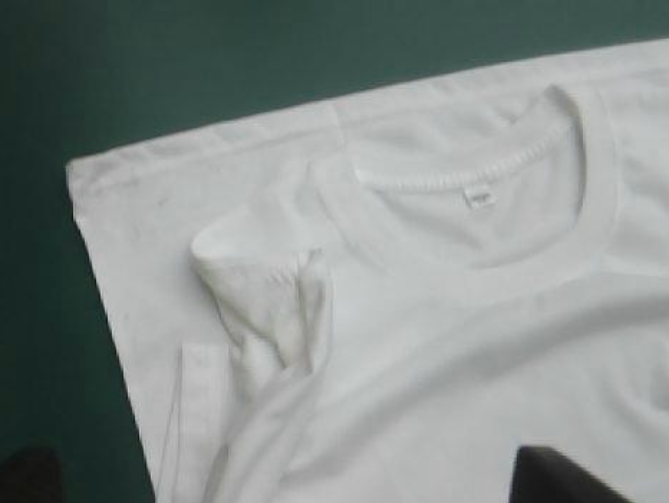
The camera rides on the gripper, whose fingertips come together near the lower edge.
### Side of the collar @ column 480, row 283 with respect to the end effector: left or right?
Right

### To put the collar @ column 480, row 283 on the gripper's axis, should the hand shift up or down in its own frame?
Down

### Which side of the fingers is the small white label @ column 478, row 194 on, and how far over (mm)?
Right: 117 mm

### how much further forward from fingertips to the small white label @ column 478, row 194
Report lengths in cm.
About 32.1 cm

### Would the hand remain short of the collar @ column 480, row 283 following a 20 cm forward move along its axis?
Yes

